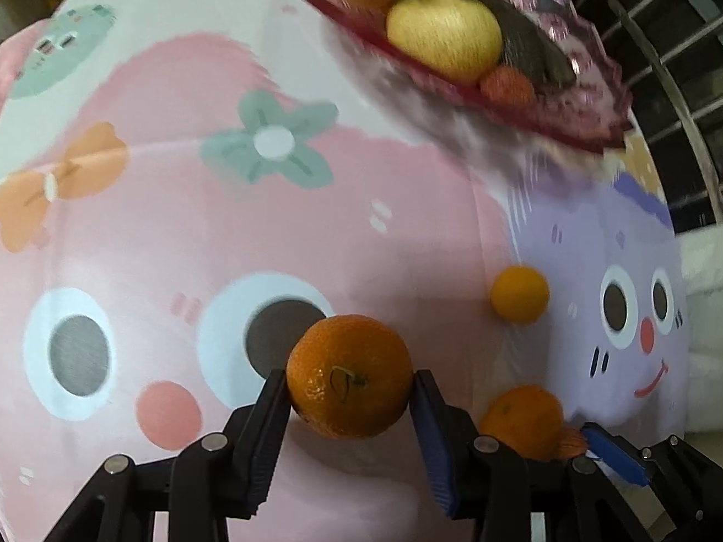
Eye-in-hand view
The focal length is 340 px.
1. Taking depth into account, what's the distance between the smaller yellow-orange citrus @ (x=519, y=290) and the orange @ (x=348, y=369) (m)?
0.104 meters
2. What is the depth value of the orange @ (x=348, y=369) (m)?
0.100 meters
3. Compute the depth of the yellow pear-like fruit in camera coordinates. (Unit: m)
0.127 meters
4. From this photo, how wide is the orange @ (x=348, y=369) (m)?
0.041 meters
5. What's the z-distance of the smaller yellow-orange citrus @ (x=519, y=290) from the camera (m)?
0.153 meters
